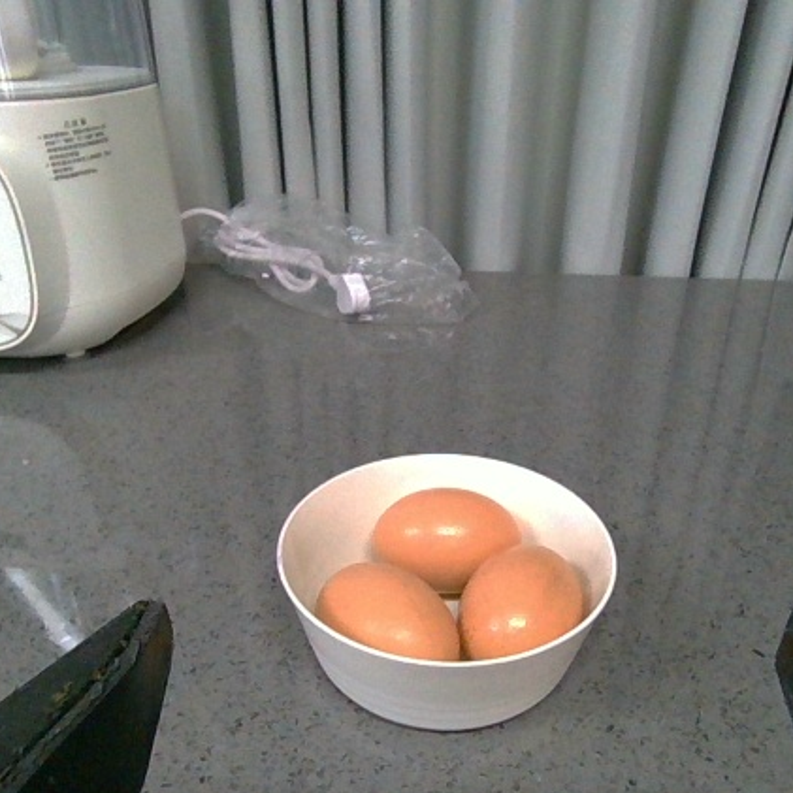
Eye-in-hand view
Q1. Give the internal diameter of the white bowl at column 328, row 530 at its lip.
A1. 0.11 m

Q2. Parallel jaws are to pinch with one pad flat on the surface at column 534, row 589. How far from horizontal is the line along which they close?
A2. 79 degrees

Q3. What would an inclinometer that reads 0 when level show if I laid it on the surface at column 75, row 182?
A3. 89 degrees

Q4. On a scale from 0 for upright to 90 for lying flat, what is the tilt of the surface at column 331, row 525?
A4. 20 degrees

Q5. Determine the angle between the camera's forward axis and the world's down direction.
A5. 65 degrees

